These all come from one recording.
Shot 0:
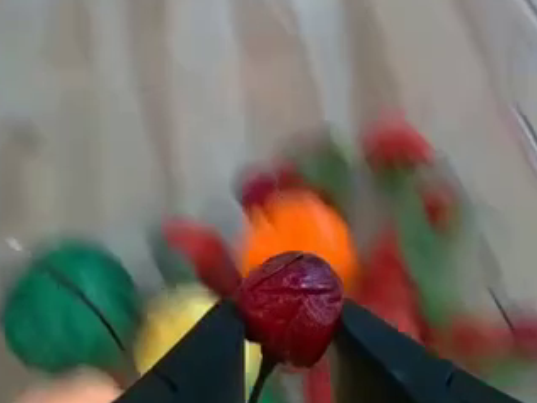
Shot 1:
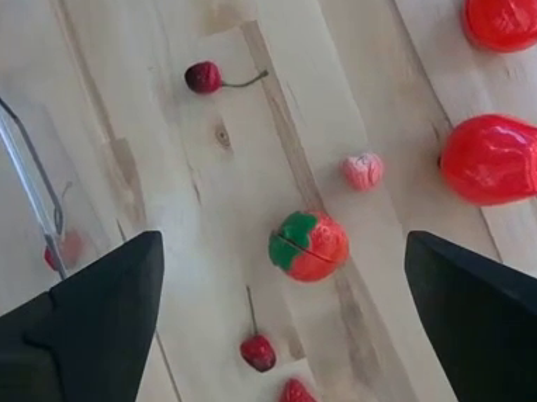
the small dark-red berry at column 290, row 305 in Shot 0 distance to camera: 9.8 centimetres
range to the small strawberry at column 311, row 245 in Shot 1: 26.2 centimetres
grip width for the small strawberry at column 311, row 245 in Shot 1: 4.1 centimetres
